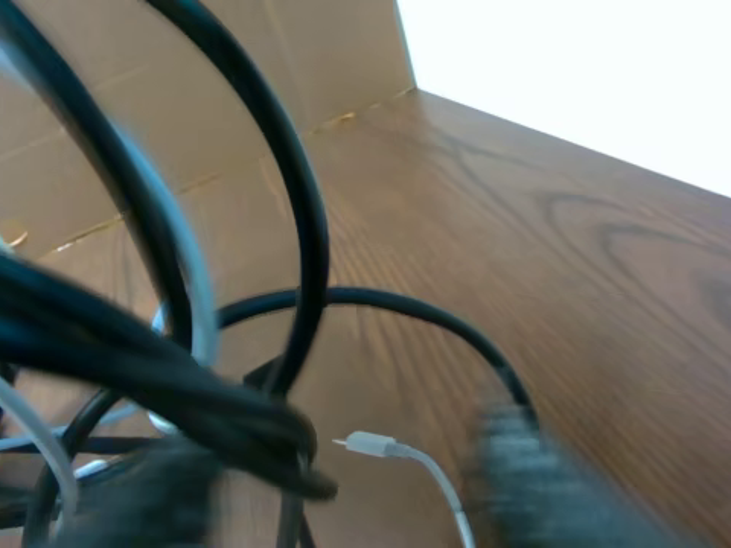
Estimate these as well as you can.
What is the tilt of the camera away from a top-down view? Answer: ~55 degrees
